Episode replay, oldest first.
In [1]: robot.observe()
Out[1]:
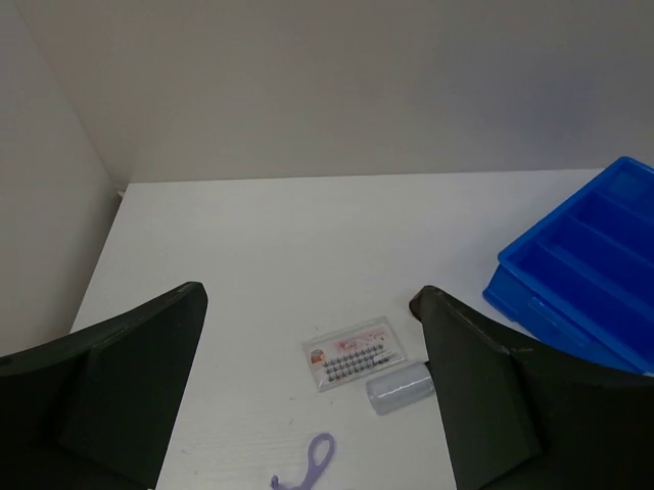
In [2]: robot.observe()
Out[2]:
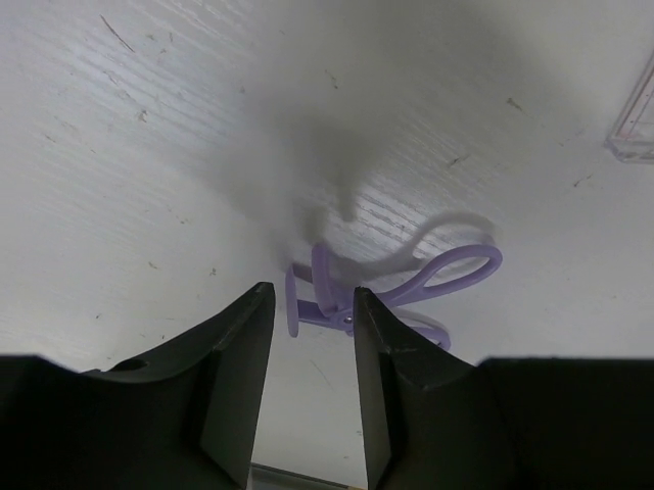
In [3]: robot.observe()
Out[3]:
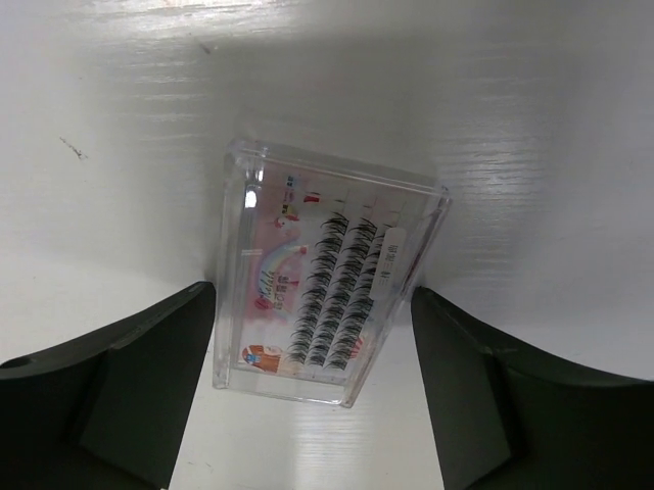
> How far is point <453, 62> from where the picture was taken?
About 98 millimetres.
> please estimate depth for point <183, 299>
That's 123 millimetres.
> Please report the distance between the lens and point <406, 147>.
113 millimetres.
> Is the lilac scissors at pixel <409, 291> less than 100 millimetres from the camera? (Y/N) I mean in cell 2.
N
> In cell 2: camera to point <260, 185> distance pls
Its depth is about 150 millimetres.
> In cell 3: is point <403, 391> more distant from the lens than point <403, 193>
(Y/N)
Y
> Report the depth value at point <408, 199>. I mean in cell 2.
I'd say 155 millimetres.
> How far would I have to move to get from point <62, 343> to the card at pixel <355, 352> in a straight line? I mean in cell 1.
The distance is about 437 millimetres.
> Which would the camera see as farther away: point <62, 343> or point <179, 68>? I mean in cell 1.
Point <179, 68>, I'd say.
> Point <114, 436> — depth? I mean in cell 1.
It's roughly 89 millimetres from the lens.
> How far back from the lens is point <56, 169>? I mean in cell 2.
144 millimetres from the camera.
